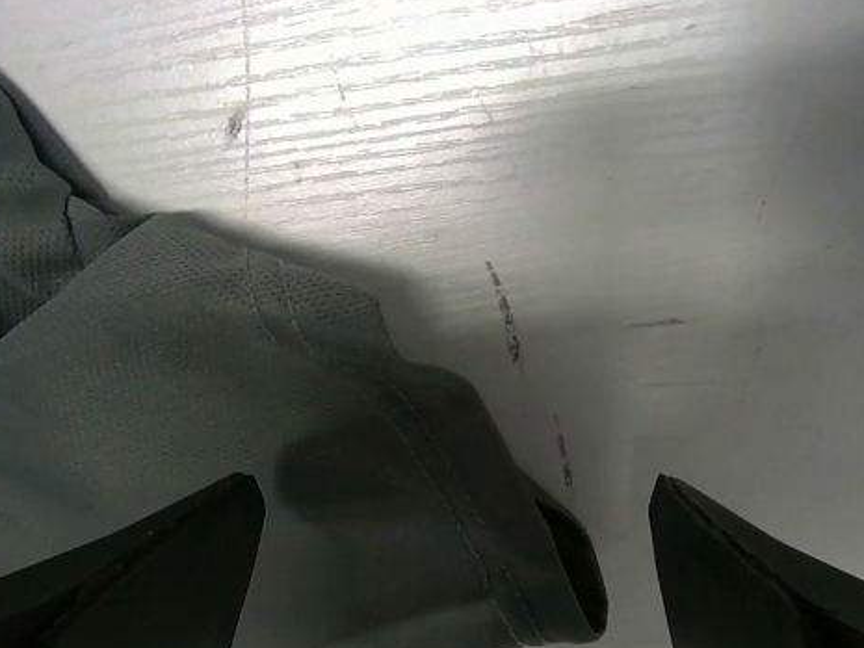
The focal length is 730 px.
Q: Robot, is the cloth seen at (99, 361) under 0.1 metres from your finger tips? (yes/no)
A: yes
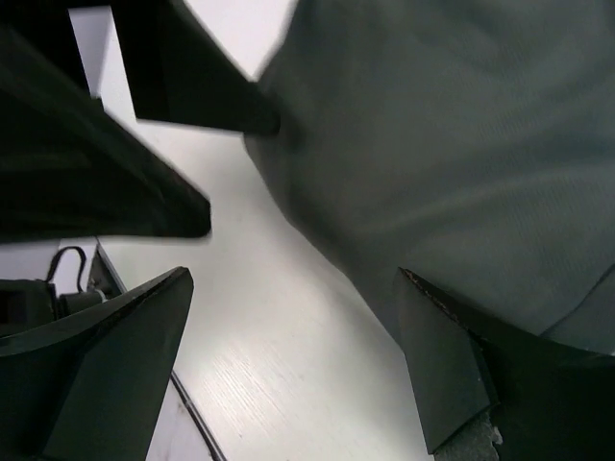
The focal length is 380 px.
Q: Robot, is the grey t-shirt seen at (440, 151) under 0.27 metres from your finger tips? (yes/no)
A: yes
